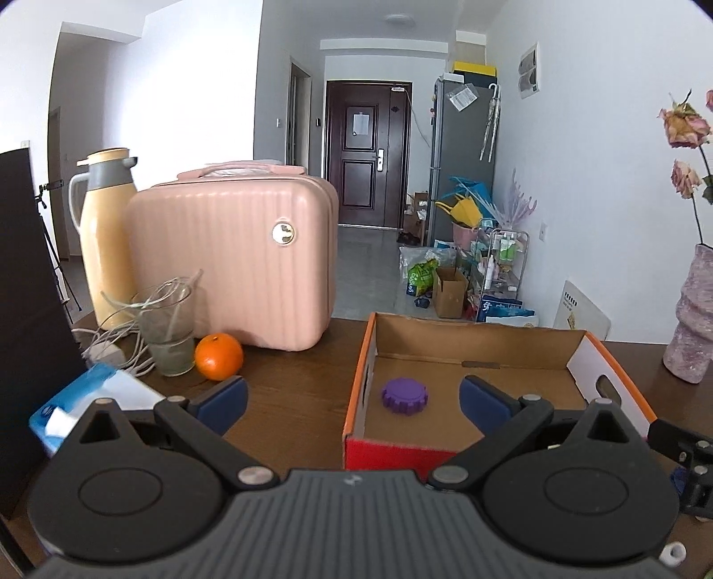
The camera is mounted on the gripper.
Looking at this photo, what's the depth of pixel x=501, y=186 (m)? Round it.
About 2.37 metres.
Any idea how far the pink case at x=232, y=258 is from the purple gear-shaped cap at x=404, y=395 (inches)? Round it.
10 inches
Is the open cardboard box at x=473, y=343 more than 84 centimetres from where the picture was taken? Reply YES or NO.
NO.
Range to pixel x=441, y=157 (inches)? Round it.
I'd estimate 104 inches.
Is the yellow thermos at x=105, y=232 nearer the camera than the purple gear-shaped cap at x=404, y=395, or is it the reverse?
The nearer one is the purple gear-shaped cap.
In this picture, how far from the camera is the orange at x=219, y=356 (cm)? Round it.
It's roughly 38 centimetres from the lens.
